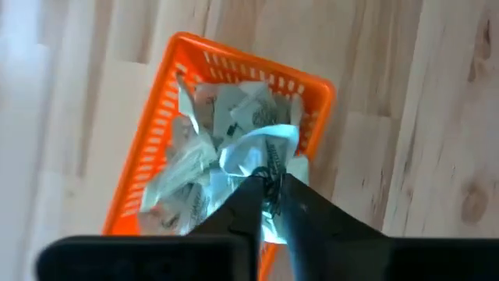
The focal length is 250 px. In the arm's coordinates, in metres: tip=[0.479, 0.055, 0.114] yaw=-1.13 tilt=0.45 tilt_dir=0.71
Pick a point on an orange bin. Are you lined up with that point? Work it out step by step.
Orange bin: pixel (212, 62)
Spot straight below the gripper: (280, 176)
Offset right in the picture ≈ -0.045 m
Offset up in the picture ≈ 0.082 m
Picture right, in the arm's axes = (cos(yaw), sin(yaw)) = (cos(-1.13), sin(-1.13)) = (0.427, -0.904)
Picture up, in the arm's axes = (-sin(yaw), cos(yaw)) = (0.904, 0.427)
Move = offset right × picture right + offset up × picture up = -0.045 × (0.427, -0.904) + 0.082 × (0.904, 0.427) = (0.055, 0.076) m
New position = tip + move = (0.479, 0.055) + (0.055, 0.076) = (0.534, 0.131) m
Length of the move = √(0.055² + 0.076²) = 0.094 m
Lined up (within 0.02 m)? 0.094 ≥ 0.02, so no
